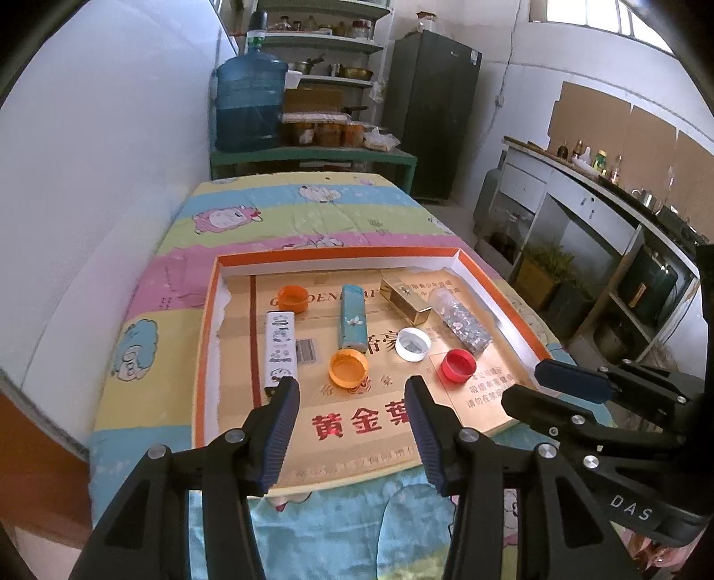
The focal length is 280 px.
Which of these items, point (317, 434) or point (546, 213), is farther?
point (546, 213)

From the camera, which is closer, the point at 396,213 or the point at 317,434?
the point at 317,434

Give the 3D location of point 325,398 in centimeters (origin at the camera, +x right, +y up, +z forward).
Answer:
(-2.0, -6.4, 19.4)

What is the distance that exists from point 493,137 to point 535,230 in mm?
1117

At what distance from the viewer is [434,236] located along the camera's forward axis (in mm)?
432

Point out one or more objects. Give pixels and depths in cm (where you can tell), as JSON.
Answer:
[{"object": "white cartoon box", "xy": [281, 346], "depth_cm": 20.8}, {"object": "white wall", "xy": [89, 201]}, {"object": "gold box", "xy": [404, 299], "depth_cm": 26.4}, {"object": "counter", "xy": [603, 210]}, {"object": "dark cabinet", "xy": [435, 112], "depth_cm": 159.6}, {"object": "red cap", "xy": [458, 366], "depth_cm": 22.5}]

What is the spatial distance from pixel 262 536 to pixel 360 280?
0.26 meters

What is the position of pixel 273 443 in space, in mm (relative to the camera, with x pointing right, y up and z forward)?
(-26, -42, 78)

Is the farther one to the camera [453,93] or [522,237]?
[453,93]

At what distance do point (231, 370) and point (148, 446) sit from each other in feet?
0.31

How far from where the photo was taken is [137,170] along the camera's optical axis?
25.1 centimetres

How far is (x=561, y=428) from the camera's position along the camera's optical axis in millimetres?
89

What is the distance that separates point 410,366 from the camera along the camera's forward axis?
22.6 centimetres

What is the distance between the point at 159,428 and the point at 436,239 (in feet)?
1.44

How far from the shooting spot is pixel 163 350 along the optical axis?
201 millimetres

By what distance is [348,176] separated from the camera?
64.5cm

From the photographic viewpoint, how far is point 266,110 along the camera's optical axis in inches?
29.90

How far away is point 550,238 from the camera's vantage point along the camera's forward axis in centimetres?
116.4
